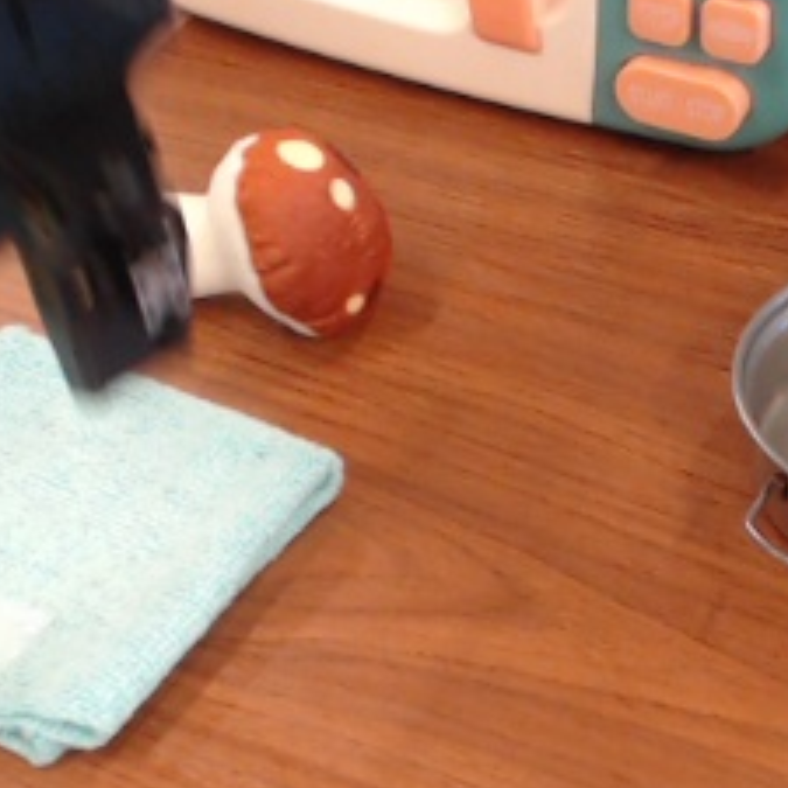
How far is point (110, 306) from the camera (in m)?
0.42
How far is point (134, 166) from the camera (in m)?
0.40
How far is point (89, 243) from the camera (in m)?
0.41
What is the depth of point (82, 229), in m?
0.41
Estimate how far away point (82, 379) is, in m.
0.43
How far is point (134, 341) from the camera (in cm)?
44.3
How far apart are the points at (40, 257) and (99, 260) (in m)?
0.01
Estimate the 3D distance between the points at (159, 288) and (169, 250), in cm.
1.3
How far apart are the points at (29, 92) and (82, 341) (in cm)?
4.8
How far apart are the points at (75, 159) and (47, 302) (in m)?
0.03
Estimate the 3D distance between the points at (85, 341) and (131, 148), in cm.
4.0
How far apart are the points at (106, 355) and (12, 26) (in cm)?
7.3
